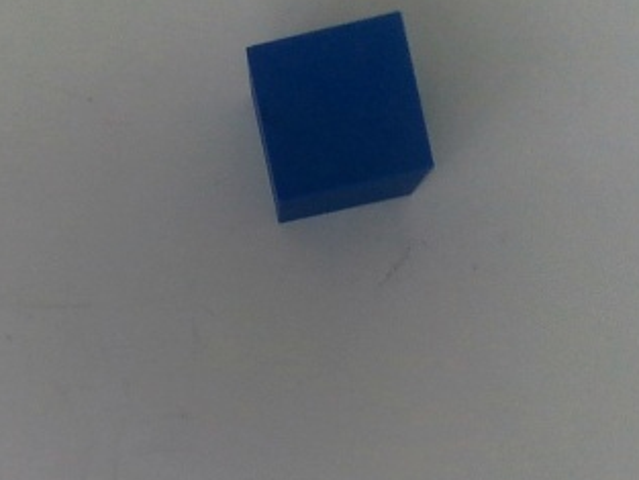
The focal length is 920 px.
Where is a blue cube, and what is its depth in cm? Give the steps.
Position in the image: (337, 103)
Edge pixels: (261, 134), (419, 100)
Span in the image = sqrt((419 - 261)**2 + (134 - 100)**2) = 162 px
True span ~ 4.9 cm
Depth = focal length * true span / span in the image = 920 * 4.9 / 162 = 27.8 cm
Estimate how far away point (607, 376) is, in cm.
31.9
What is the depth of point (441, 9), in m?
0.333
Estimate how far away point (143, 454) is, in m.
0.332
